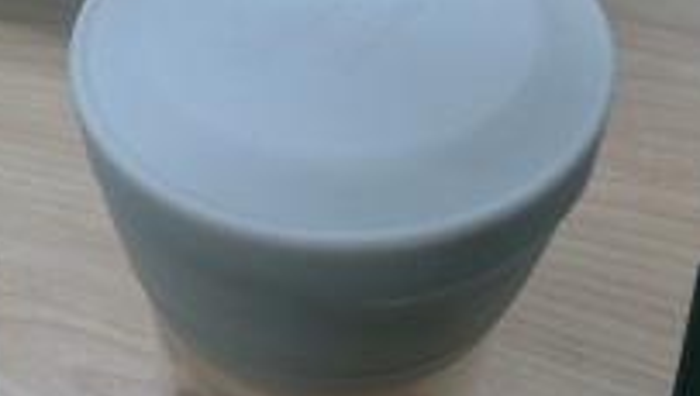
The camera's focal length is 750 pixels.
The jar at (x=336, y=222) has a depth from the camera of 6.3 centimetres.
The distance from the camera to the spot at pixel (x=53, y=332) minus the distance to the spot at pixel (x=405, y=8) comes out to 12.0 centimetres.
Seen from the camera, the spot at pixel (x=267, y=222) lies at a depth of 6.3 centimetres.
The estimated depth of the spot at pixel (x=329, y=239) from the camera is 6.3 centimetres.
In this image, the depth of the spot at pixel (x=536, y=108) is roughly 7.1 centimetres.
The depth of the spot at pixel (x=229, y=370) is 8.5 centimetres.
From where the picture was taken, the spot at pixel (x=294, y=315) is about 7.1 centimetres away.
